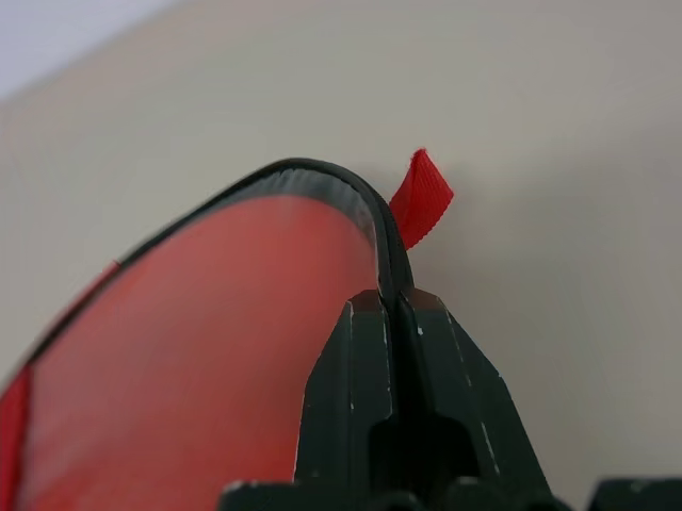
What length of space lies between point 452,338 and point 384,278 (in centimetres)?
2.4

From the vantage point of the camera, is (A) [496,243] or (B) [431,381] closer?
(B) [431,381]

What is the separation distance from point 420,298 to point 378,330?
0.012 meters

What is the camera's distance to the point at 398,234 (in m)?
0.110

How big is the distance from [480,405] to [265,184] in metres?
0.131

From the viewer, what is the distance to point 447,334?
72 millimetres

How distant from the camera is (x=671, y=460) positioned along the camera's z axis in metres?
0.096

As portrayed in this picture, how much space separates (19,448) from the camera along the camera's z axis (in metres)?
0.181

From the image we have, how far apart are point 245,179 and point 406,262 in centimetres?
11.0

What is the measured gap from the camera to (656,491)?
47mm

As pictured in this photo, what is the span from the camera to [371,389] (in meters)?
0.065

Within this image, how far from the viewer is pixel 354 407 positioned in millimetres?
62

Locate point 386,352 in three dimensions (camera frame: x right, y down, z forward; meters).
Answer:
(0.009, 0.016, 0.071)

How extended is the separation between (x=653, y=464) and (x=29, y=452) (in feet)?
0.734

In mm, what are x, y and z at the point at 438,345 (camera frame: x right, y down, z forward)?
(17, 15, 70)

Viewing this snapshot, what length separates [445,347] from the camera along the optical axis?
70mm

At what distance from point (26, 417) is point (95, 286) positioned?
66 mm

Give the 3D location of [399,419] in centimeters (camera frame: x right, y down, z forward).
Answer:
(1.0, 2.5, 6.3)

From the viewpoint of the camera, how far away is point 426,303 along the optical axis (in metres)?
0.079
